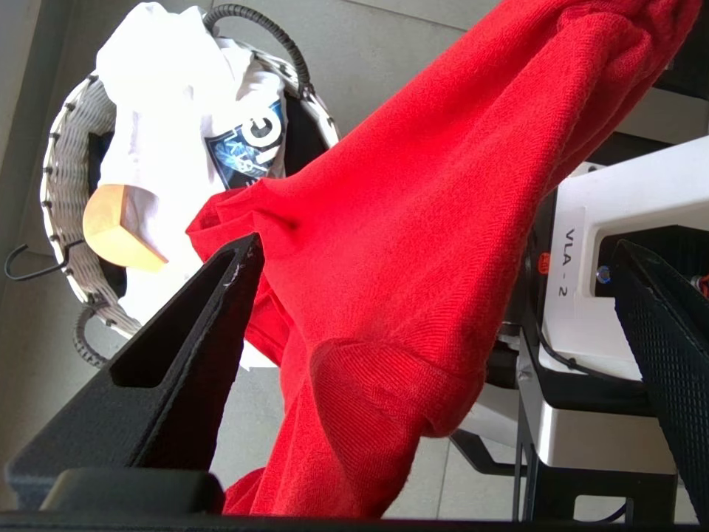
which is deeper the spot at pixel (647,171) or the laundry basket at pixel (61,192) The laundry basket at pixel (61,192) is further.
